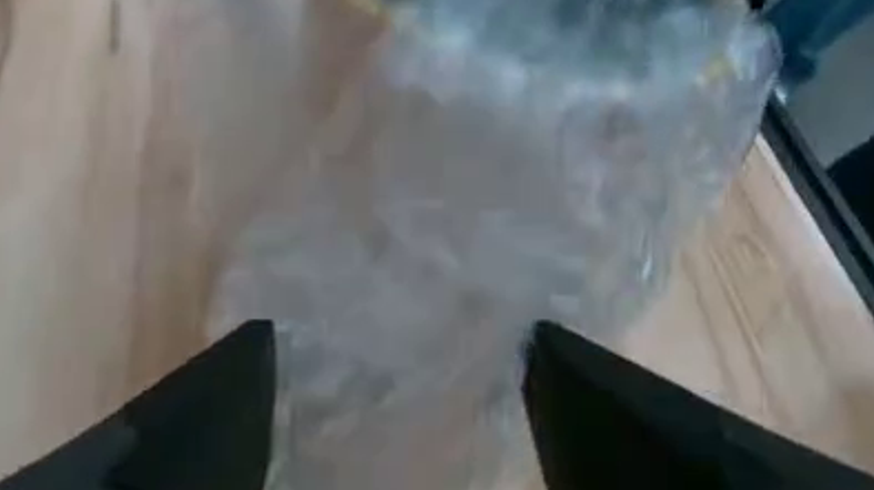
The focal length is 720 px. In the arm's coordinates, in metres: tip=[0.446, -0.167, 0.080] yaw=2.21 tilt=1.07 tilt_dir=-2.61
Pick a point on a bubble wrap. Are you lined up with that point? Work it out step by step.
Bubble wrap: at (466, 140)
Spot straight below the gripper: (382, 412)
Error right in the picture ≈ 0.003 m
Error up in the picture ≈ 0.021 m
Picture right, in the arm's axes = (cos(yaw), sin(yaw)) = (cos(2.21), sin(2.21)) = (-0.597, 0.803)
Picture up, in the arm's axes = (-sin(yaw), cos(yaw)) = (-0.803, -0.597)
Move = error right × picture right + error up × picture up = 0.003 × (-0.597, 0.803) + 0.021 × (-0.803, -0.597) = (-0.019, -0.010) m
New position = tip + move = (0.446, -0.167) + (-0.019, -0.010) = (0.427, -0.177) m
Distance to move = √((-0.019)² + (-0.010)²) = 0.021 m
Lined up (within 0.02 m)? 0.021 ≥ 0.02, so no
